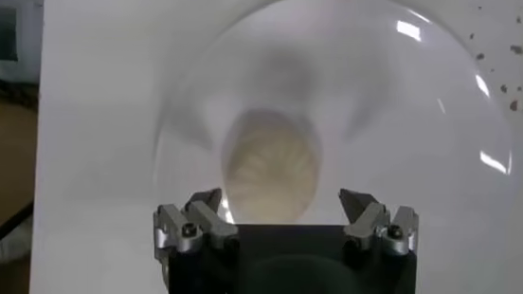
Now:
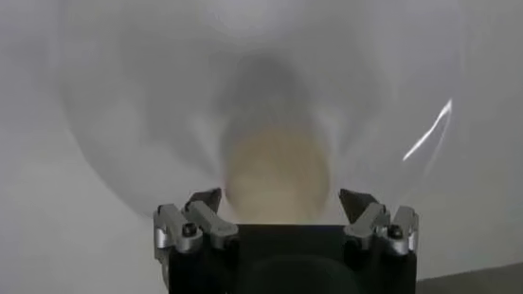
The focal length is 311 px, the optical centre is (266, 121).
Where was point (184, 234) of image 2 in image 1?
on the gripper
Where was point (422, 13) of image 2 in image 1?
[475, 148]
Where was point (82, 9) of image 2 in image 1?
[183, 133]
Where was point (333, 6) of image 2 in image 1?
[395, 136]
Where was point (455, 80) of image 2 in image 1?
[501, 209]
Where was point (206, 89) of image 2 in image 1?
[276, 203]
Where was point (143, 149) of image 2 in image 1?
hidden
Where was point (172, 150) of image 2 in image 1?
hidden
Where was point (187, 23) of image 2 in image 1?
[266, 144]
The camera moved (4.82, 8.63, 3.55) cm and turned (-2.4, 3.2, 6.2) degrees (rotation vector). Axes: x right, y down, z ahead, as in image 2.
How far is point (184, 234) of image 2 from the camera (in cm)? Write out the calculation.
Same point in image 1: it moves with the camera, so can't triangulate
Depth ≈ 14.4 cm
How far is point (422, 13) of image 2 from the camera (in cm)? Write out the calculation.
Same point in image 1: (475, 148)
Lens distortion: small
Without the rotation = (475, 148) rotated by (2.4, -3.2, -6.2) degrees = (451, 113)
Disparity in y = 113 − 13 = 100 px
Pixels from centre = 113 − 121 = -8 px
Depth = (focal length × move down − pixels from centre × move ahead) / disparity = (311 × 8.63 − (-8) × 3.55) / 100 = (2683.93 − (-28.4)) / 100 = 2712.33 / 100 = 27.1 cm
